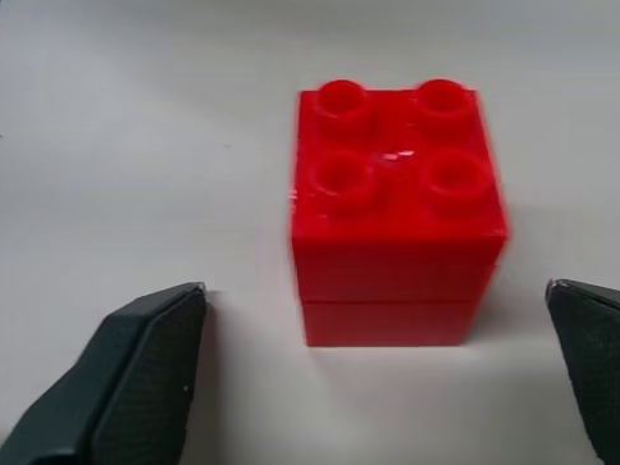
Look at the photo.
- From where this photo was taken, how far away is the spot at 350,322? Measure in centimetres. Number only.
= 8.7
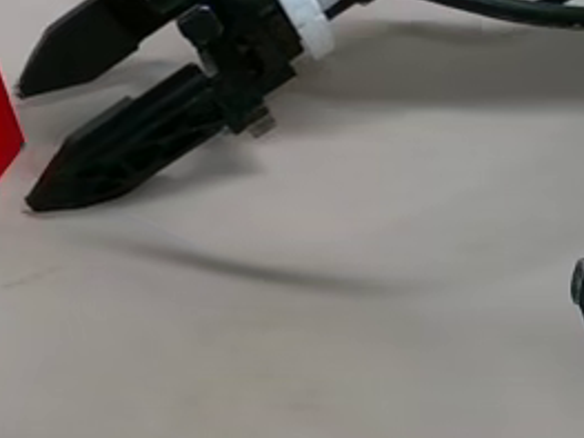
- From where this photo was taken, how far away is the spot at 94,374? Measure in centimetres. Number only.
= 23.9
